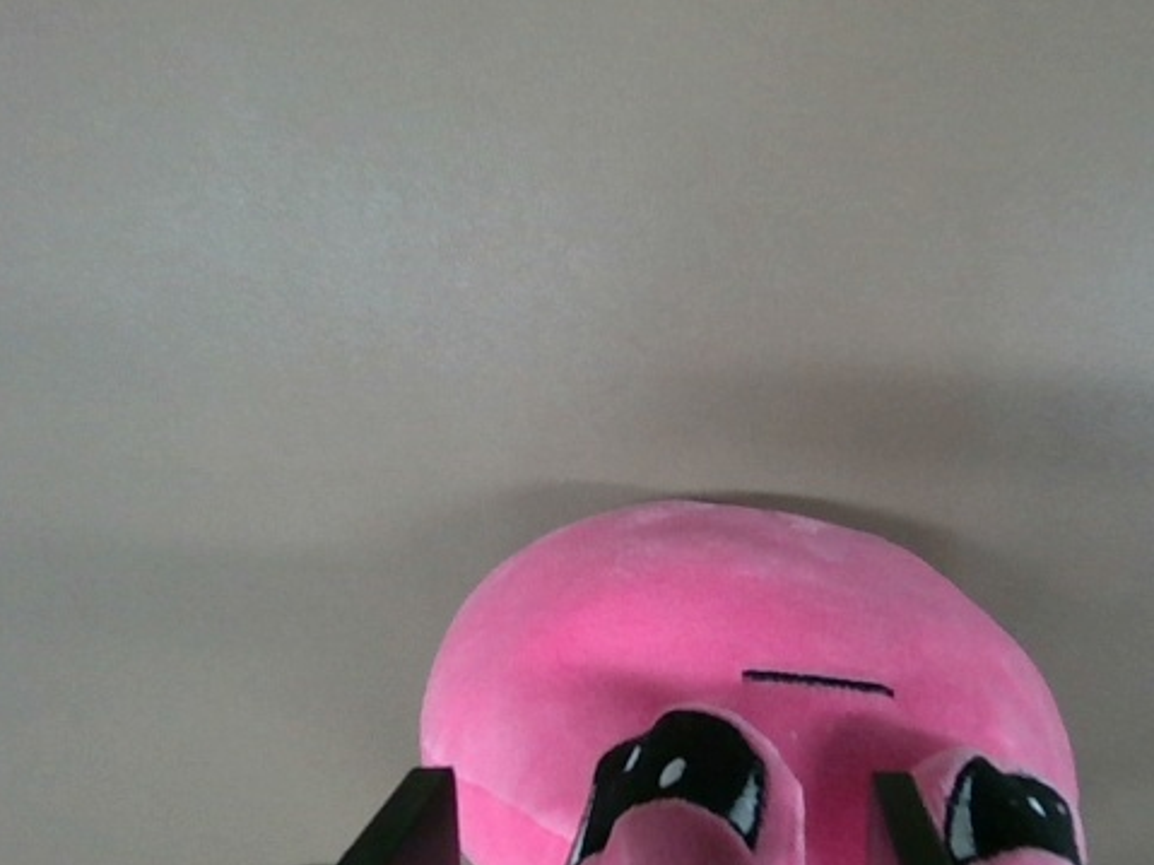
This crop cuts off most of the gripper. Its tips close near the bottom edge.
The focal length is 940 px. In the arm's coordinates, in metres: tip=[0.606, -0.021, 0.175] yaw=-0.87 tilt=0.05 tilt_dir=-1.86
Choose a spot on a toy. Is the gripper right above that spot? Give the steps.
Toy: pixel (736, 625)
Going straight down, the gripper lands at: (659, 842)
Offset right in the picture ≈ 0.016 m
Offset up in the picture ≈ 0.024 m
Picture right, in the arm's axes = (cos(yaw), sin(yaw)) = (cos(-0.87), sin(-0.87)) = (0.645, -0.764)
Picture up, in the arm's axes = (-sin(yaw), cos(yaw)) = (0.764, 0.645)
Move = offset right · picture right + offset up · picture up = 0.016 · (0.645, -0.764) + 0.024 · (0.764, 0.645) = (0.029, 0.003) m
Target = tip + move = (0.606, -0.021) + (0.029, 0.003) = (0.635, -0.018) m
Length of the move = √(0.029² + 0.003²) = 0.029 m
Lined up (within 0.02 m)? 0.029 ≥ 0.02, so no
